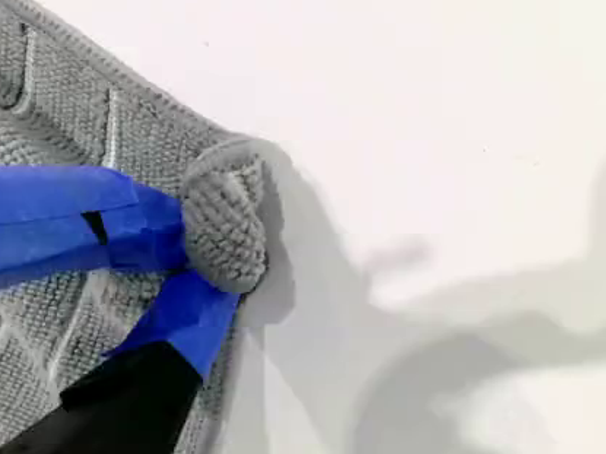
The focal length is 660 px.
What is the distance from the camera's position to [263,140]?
0.488 ft

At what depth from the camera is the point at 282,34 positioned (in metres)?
0.14

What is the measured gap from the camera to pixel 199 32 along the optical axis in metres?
0.15

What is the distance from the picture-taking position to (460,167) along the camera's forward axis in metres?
0.13

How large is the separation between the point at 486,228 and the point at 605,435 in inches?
1.90

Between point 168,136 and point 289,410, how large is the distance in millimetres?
75

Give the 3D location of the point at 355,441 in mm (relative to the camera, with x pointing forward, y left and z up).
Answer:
(163, -13, -51)

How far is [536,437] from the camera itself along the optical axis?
0.474 ft

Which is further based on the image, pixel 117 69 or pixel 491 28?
pixel 117 69

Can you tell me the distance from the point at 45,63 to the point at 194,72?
39mm

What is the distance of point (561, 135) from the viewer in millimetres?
123

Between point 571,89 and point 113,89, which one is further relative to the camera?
point 113,89

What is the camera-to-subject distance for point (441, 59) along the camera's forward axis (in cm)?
12.7

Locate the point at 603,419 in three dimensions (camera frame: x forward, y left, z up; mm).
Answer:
(137, -60, -38)

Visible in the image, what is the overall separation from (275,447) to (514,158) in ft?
0.32

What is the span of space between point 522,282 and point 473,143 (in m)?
0.03

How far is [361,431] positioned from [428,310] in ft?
0.12

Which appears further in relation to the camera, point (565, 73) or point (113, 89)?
point (113, 89)

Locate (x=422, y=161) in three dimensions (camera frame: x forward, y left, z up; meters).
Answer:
(0.135, -0.024, 0.013)

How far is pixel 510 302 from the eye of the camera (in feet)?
0.45

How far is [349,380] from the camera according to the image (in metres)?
0.16
